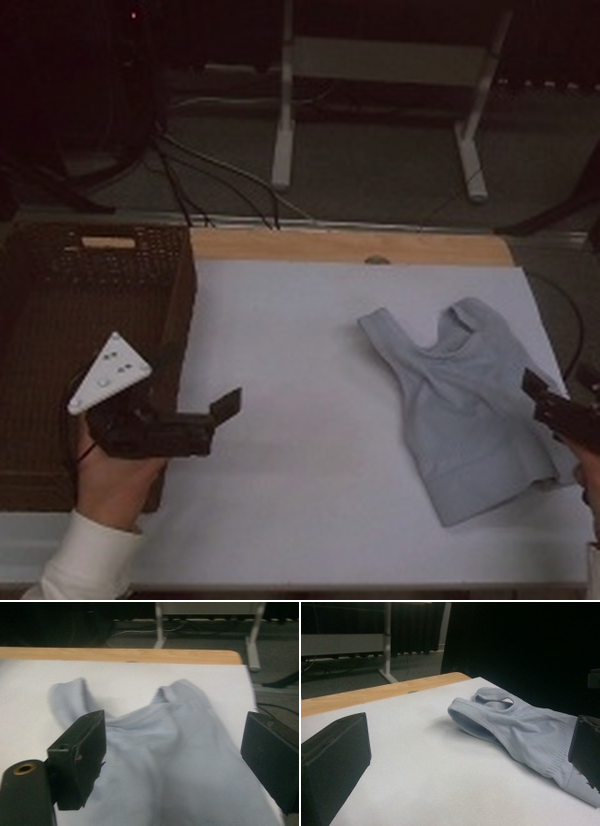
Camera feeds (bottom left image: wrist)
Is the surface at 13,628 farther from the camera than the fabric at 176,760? Yes.
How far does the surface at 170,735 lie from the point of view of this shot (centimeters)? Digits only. 27.9
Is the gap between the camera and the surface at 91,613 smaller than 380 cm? Yes.
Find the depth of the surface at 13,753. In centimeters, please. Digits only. 30.1
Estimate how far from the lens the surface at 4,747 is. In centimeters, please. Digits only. 31.1
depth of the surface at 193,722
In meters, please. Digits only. 0.300
